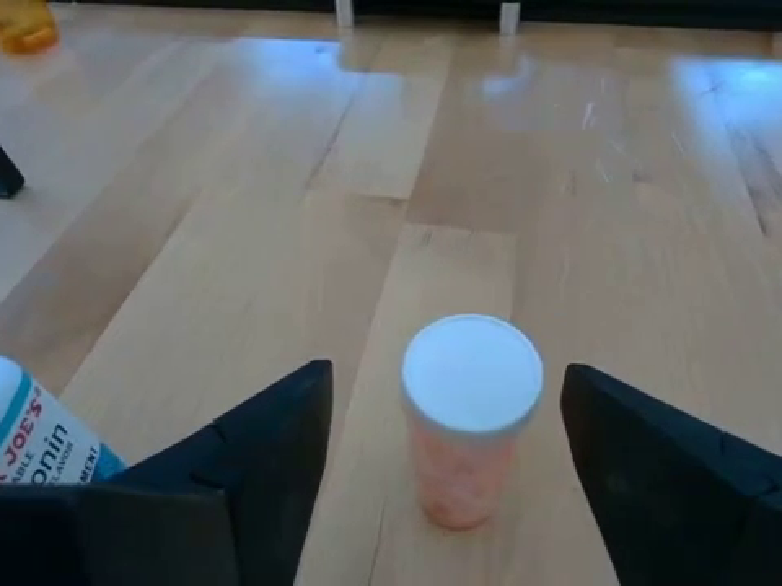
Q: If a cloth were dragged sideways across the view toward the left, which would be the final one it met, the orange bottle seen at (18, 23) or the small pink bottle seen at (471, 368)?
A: the orange bottle
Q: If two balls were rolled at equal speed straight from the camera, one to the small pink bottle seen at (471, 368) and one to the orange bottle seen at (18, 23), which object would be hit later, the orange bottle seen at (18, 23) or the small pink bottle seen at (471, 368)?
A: the orange bottle
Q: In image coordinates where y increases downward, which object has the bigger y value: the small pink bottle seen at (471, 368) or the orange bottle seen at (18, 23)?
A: the small pink bottle
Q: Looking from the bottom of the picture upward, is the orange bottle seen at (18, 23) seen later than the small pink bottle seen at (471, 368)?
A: yes
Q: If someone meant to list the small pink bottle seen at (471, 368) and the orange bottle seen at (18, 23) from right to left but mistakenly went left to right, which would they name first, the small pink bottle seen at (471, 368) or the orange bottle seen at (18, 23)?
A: the orange bottle
